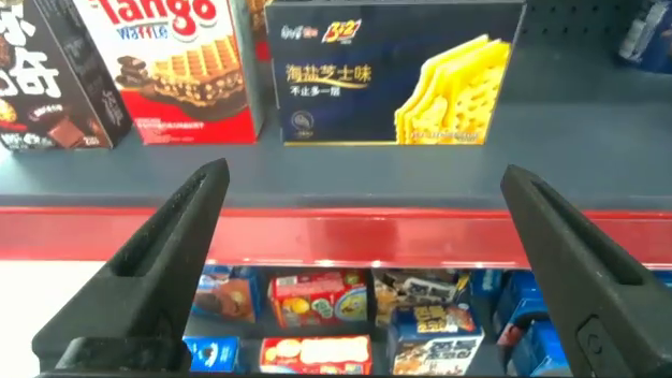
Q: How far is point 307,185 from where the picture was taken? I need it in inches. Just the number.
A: 9.2
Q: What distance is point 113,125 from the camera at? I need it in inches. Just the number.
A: 10.4
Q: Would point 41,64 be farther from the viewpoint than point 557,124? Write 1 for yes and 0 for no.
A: 0
